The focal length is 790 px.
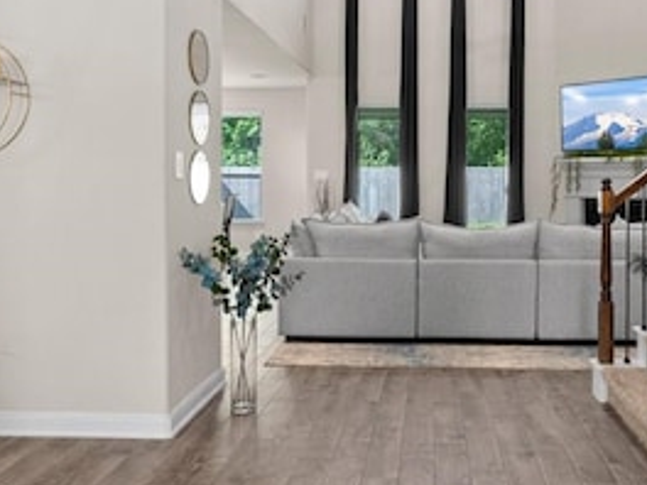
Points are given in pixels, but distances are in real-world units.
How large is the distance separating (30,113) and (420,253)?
2.98m

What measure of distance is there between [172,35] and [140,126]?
0.50 metres

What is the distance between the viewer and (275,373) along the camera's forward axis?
5323 mm

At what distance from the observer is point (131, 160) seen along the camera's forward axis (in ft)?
13.3

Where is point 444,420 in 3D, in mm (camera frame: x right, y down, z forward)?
(651, 926, 4219)

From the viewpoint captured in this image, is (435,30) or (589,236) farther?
(435,30)

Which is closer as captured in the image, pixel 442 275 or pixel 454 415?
pixel 454 415

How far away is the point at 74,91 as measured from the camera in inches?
159

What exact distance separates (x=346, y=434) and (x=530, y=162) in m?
6.42

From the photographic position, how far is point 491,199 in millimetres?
9841

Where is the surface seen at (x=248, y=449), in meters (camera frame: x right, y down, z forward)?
(-0.33, 0.96, 3.89)

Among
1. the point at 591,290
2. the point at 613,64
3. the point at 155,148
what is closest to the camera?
the point at 155,148

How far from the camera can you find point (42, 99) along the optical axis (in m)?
4.08

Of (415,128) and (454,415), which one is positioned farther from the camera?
(415,128)

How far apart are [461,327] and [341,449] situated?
2331 millimetres

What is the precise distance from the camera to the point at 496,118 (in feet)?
32.1

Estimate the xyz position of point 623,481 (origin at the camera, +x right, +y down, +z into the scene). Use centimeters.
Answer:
(127, 100, 331)

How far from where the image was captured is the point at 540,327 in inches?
230

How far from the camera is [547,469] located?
3.48 meters

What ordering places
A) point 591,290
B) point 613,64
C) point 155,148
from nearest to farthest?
1. point 155,148
2. point 591,290
3. point 613,64

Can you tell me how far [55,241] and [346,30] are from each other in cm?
648

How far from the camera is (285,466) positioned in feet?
11.9

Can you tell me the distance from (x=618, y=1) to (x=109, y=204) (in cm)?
712
